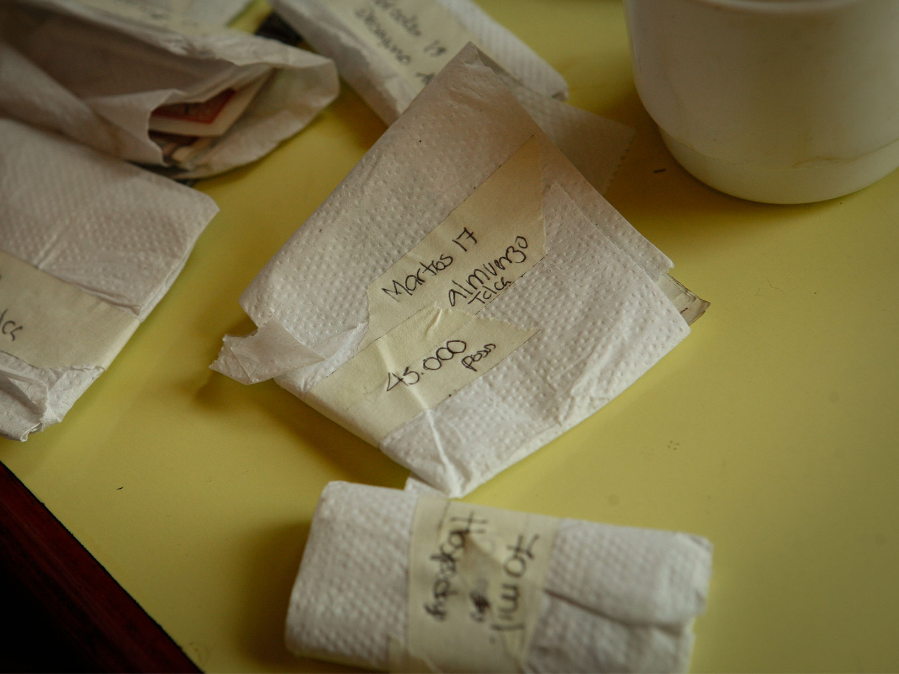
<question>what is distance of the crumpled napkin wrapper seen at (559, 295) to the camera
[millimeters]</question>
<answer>269</answer>
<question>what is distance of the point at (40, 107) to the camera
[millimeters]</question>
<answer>336</answer>
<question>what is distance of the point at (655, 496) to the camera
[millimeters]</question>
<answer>251</answer>
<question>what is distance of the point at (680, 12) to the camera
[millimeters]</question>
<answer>238</answer>
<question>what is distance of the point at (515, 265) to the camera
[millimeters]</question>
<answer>276</answer>
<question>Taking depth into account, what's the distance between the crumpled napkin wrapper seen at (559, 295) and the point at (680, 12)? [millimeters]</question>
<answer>69</answer>
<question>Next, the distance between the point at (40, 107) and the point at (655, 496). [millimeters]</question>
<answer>207</answer>
